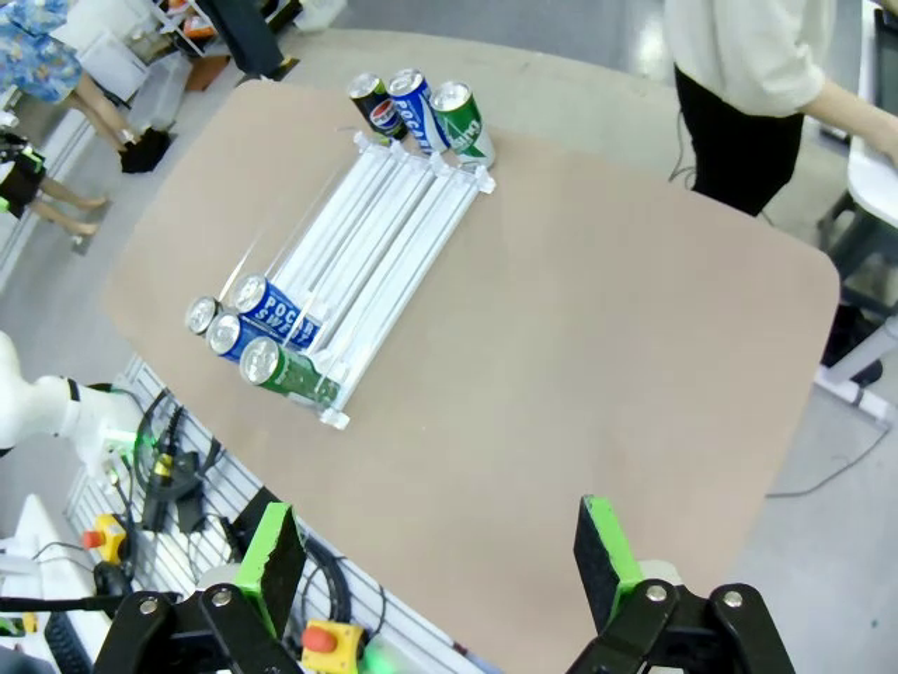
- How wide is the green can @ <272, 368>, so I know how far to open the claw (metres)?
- 0.046 m
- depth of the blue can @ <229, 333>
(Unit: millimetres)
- 540 mm
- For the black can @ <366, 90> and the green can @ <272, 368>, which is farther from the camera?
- the black can
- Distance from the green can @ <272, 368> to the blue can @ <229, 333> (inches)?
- 3.2 in
